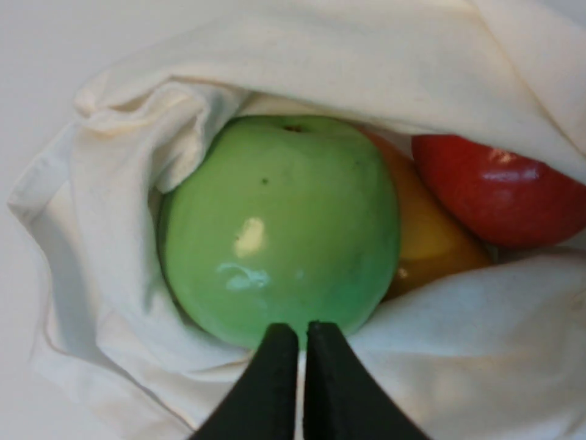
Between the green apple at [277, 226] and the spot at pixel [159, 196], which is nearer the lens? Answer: green apple at [277, 226]
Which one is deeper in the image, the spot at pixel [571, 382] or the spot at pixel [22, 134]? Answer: spot at pixel [22, 134]
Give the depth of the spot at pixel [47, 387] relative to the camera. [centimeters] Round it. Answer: 29
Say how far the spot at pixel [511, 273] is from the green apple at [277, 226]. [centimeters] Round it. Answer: 9
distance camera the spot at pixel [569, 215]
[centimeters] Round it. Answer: 19
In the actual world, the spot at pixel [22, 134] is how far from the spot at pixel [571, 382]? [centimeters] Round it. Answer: 30
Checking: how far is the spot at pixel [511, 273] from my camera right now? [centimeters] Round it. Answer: 20
